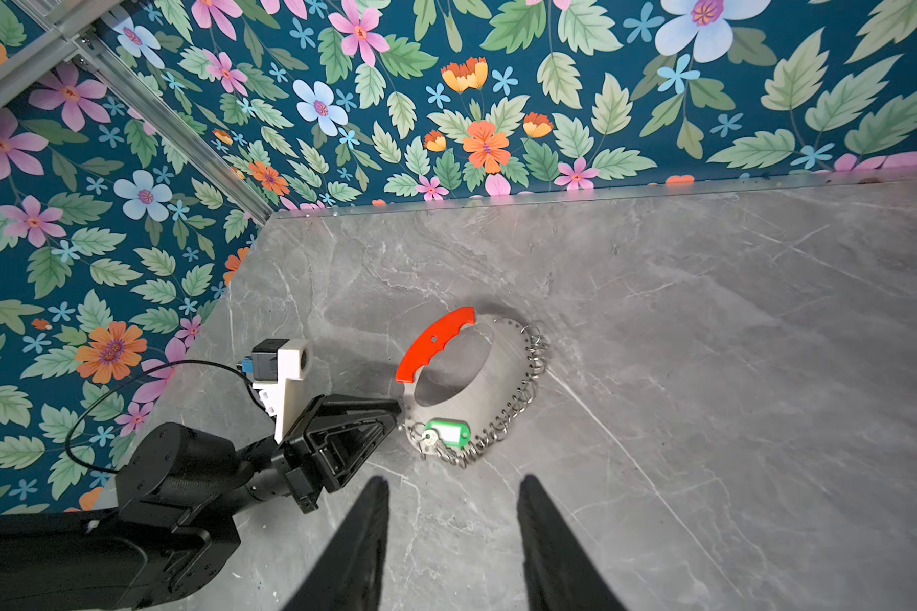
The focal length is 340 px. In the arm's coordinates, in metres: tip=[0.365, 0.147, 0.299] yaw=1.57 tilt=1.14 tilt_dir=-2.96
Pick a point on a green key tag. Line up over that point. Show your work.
Green key tag: pixel (449, 432)
Where the gripper would land: (567, 544)
Gap right in the picture ≈ -0.104 m
Gap up in the picture ≈ 0.100 m
Picture right, in the arm's axes = (cos(yaw), sin(yaw)) = (cos(1.57), sin(1.57)) = (0.001, 1.000)
Picture up, in the arm's axes = (-sin(yaw), cos(yaw)) = (-1.000, 0.001)
Move = gap right · picture right + gap up · picture up = -0.104 · (0.001, 1.000) + 0.100 · (-1.000, 0.001) = (-0.100, -0.104) m
New position = tip + move = (0.365, 0.147) + (-0.100, -0.104) = (0.265, 0.043) m
Distance to move = √((-0.100)² + (-0.104)²) = 0.144 m
Lined up already (within 0.02 m)? 0.144 ≥ 0.02, so no
